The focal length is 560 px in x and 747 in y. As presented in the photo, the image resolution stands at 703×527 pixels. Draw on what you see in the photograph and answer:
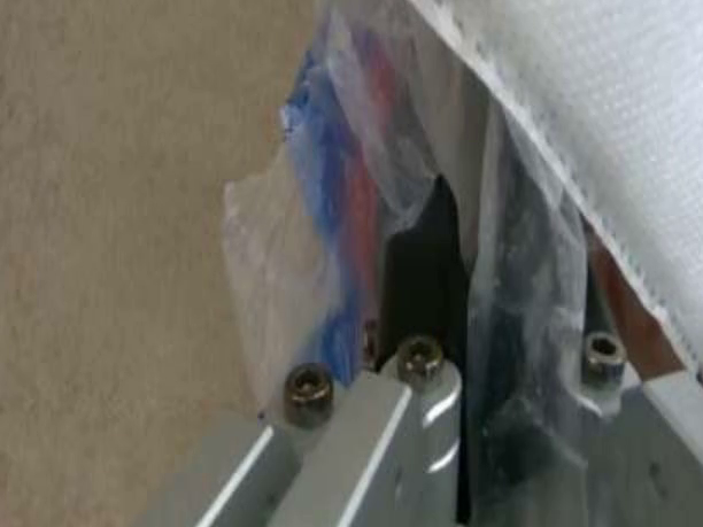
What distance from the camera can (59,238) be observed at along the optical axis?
433 millimetres

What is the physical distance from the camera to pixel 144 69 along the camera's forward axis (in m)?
0.44

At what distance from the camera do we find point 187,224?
0.45m

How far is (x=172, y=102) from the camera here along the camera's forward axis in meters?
0.44

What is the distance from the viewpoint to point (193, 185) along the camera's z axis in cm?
44.6

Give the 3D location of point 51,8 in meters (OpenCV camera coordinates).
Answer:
(-0.218, -0.141, 0.430)

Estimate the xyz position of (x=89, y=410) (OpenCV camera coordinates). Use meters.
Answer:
(-0.189, 0.080, 0.437)

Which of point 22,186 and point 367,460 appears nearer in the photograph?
point 367,460

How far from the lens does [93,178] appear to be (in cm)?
43.6

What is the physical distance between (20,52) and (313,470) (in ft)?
1.45

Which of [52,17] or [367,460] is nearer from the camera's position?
[367,460]

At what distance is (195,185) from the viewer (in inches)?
17.58

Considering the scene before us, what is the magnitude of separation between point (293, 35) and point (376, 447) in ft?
1.35

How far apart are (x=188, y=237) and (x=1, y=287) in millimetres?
127

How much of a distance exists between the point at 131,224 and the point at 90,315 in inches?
2.25

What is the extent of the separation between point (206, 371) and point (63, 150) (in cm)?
15.9

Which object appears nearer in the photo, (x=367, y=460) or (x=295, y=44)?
(x=367, y=460)

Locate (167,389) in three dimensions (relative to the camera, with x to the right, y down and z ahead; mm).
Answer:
(-137, 71, 445)

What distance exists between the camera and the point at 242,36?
0.45 meters

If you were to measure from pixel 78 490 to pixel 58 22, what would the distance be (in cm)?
25.7

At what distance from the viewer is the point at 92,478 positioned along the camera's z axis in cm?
43.8
